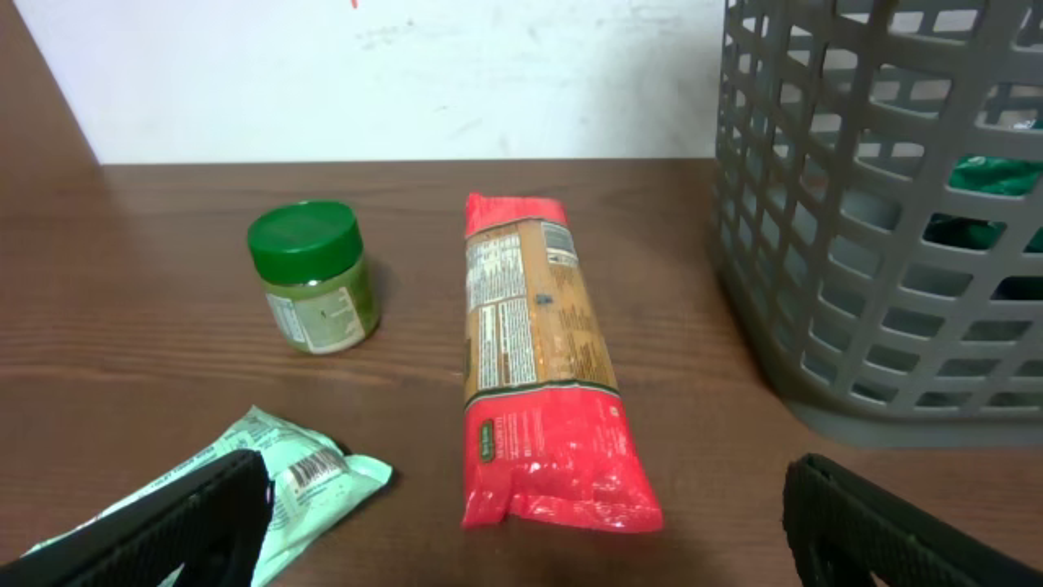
What gripper opening do I need for the green-lidded jar?
6.1 cm.
Sanity check: how long is the green-lidded jar really?
9.8 cm.
Compare the depth of the green-lidded jar and the pale green pouch; which is closer to the camera?
The pale green pouch.
